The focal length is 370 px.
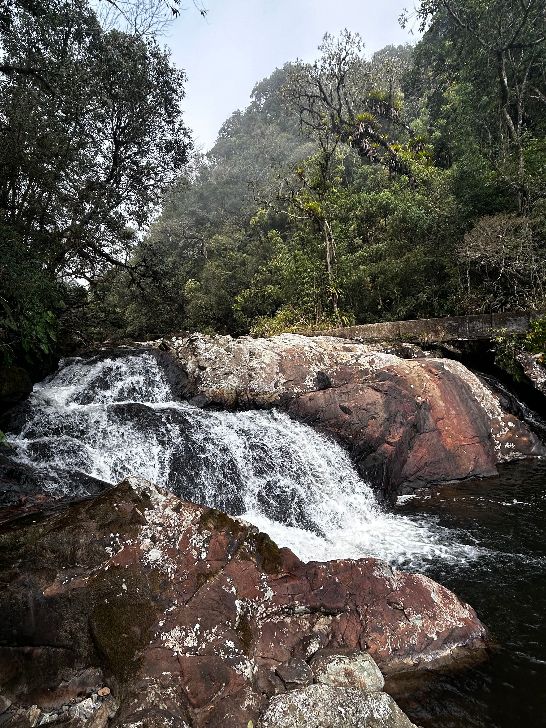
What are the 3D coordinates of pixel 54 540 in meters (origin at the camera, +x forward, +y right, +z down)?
(3.10, -1.84, 1.49)

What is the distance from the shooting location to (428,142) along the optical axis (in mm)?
19453

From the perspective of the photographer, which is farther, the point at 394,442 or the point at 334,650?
the point at 394,442

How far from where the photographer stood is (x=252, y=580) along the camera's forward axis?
329 cm

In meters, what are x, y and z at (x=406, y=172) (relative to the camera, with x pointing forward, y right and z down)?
(16.84, 6.13, -8.78)

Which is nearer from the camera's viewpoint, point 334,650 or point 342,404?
point 334,650

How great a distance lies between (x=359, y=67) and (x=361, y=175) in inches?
190

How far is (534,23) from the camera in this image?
1134 cm

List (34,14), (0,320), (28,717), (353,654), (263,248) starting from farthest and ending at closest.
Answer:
1. (263,248)
2. (34,14)
3. (0,320)
4. (353,654)
5. (28,717)

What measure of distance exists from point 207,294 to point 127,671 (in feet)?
58.3

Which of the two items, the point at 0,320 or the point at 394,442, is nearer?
the point at 0,320

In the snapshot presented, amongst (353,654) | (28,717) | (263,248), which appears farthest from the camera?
(263,248)

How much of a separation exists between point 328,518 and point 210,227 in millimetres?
27091

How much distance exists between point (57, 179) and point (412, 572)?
813 cm

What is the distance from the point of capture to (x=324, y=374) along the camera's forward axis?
26.8ft

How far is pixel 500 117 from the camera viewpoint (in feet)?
39.5

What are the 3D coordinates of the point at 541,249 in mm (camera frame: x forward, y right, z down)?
(8922, 6541, -2786)

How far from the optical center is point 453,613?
346cm

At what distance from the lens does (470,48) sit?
12148mm

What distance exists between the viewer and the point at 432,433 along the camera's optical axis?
7484 millimetres

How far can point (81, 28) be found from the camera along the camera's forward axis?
25.4 feet

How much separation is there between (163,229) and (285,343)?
1007 inches

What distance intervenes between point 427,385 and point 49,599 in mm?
7353
